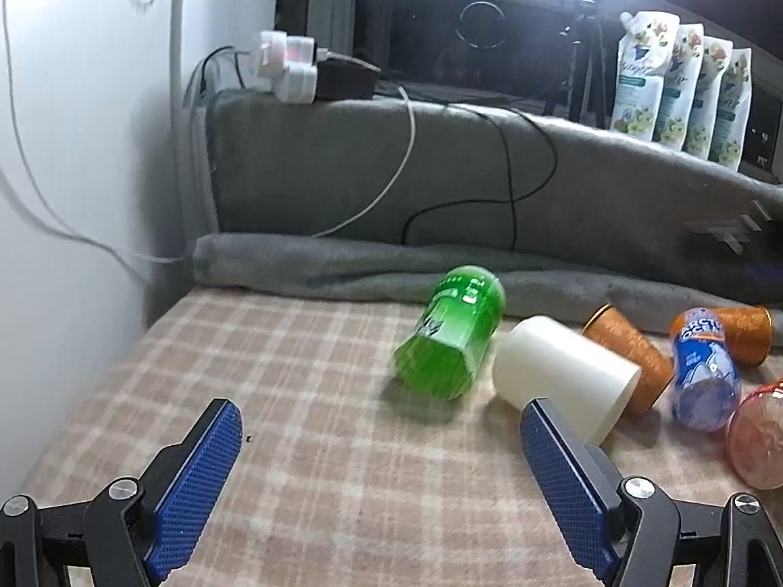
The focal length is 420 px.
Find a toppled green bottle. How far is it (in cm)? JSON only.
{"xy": [440, 362], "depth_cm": 29.0}
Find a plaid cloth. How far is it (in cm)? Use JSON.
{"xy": [383, 551], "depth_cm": 19.3}
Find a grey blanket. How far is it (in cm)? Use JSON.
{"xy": [271, 265], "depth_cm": 40.9}
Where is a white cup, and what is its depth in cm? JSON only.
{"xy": [544, 359], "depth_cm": 26.1}
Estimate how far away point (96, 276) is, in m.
0.330
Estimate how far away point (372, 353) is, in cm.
34.8
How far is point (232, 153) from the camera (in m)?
0.416
